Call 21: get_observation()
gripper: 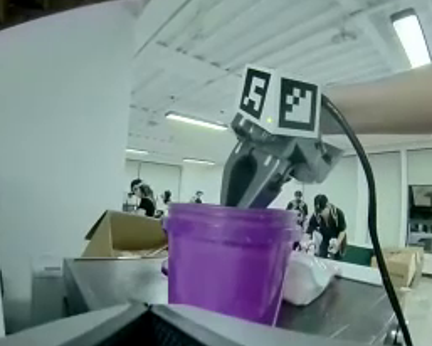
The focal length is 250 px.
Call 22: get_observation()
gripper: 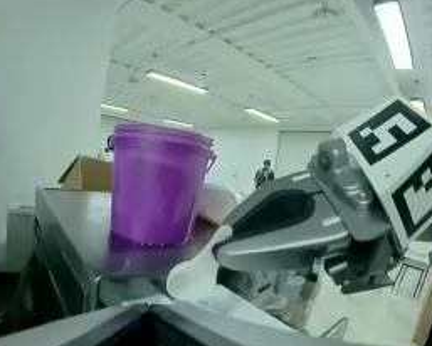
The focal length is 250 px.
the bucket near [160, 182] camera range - 337 mm
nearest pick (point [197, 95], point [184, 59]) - point [184, 59]
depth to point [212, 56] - 3457 mm
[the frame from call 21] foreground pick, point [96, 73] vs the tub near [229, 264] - the tub near [229, 264]
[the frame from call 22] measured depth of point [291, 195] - 226 mm
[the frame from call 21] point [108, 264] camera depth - 540 mm
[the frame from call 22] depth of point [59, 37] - 1280 mm
